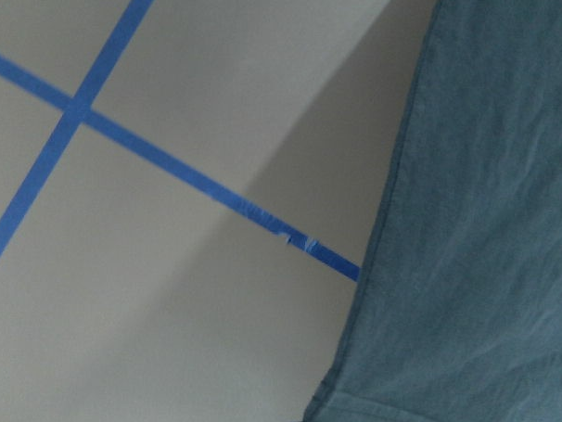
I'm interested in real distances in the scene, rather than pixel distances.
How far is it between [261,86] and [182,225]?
0.097 meters

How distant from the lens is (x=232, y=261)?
10.61 inches

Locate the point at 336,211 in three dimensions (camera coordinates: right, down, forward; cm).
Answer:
(3.5, 0.0, 27.6)

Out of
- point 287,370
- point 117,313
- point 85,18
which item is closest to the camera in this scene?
point 85,18

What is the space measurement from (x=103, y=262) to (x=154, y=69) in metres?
0.117

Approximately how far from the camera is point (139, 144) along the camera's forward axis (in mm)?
251

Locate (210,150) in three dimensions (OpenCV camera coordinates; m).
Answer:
(-0.042, -0.036, 0.260)

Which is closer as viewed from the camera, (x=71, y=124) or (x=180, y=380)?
(x=71, y=124)

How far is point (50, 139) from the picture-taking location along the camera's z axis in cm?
23.7

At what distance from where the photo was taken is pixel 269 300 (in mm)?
276

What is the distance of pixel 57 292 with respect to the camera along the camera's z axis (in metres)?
0.251

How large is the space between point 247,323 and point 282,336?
0.025 m

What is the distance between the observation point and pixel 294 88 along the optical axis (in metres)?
0.264

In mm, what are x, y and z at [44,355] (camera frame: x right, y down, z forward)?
(-141, 86, 254)

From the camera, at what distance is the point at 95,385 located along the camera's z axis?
26.1 centimetres

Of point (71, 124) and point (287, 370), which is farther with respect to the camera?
point (287, 370)

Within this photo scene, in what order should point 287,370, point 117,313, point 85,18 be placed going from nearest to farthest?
point 85,18 → point 117,313 → point 287,370

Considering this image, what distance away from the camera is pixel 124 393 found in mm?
266

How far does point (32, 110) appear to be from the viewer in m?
0.232

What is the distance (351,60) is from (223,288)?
0.162m

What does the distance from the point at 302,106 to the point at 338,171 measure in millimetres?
46

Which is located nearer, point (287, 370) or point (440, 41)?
point (440, 41)

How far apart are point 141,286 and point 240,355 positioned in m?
0.078
